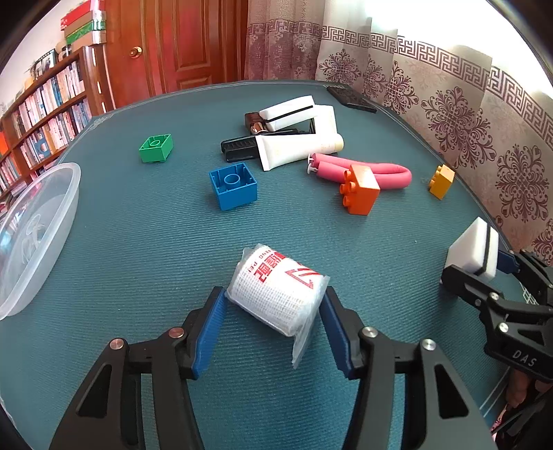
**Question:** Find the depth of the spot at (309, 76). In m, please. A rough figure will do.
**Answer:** 0.54 metres

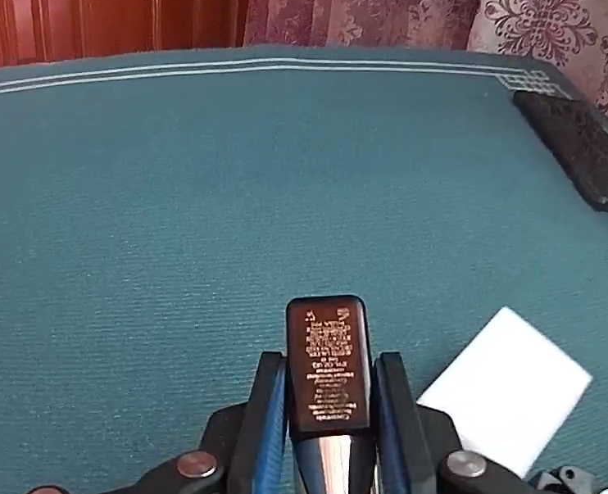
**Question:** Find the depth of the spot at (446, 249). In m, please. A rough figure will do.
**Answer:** 0.25 metres

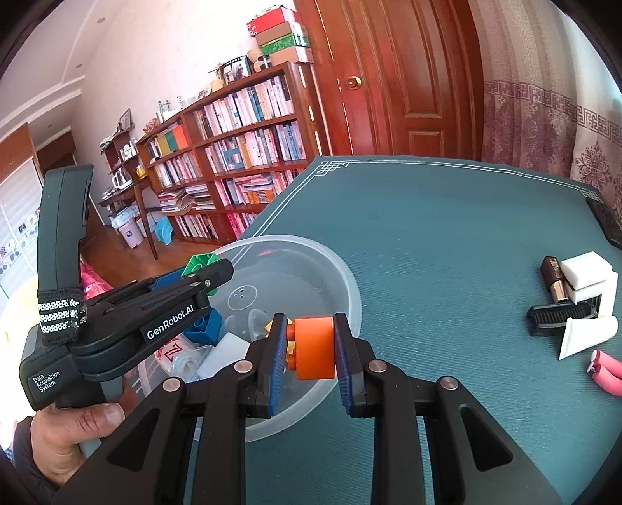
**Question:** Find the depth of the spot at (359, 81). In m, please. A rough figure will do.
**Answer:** 0.87 metres

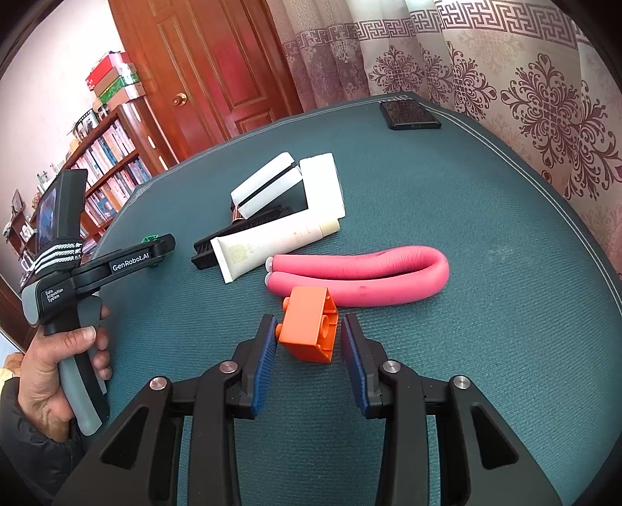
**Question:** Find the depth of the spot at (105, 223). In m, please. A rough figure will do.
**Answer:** 1.15 metres

